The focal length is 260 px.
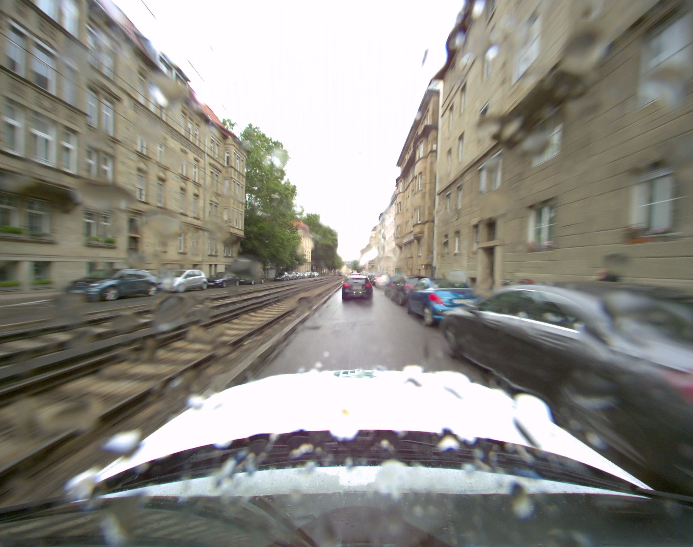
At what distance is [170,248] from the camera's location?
2269cm

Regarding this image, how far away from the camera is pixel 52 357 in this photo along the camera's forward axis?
4.11 metres

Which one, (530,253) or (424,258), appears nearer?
(530,253)

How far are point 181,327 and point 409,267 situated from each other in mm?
27325

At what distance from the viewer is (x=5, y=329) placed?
5.66 meters

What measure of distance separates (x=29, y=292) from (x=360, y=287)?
16.5 metres

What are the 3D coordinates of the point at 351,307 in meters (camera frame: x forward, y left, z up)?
(11.51, -0.02, -1.55)

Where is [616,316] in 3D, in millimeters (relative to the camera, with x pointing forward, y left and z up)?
(2125, -2174, -358)

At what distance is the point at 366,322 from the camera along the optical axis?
315 inches

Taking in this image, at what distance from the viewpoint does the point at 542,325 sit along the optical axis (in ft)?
8.53

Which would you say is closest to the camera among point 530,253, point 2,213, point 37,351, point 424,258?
point 37,351

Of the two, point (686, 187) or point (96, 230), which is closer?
point (686, 187)

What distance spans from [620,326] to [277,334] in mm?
5624

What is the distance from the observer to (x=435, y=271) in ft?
80.9

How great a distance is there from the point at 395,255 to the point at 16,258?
41.0 m

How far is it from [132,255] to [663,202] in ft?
89.0

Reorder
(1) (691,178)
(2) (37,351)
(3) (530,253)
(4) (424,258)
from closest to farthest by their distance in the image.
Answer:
(2) (37,351)
(1) (691,178)
(3) (530,253)
(4) (424,258)

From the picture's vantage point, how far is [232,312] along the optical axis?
31.0 ft

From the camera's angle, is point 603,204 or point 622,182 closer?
point 622,182

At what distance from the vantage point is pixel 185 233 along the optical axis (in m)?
24.7

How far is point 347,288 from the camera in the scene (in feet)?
46.2

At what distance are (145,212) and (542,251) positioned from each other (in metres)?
25.3

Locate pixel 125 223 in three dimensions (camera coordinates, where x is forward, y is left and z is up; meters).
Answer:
(18.16, 15.84, 3.34)
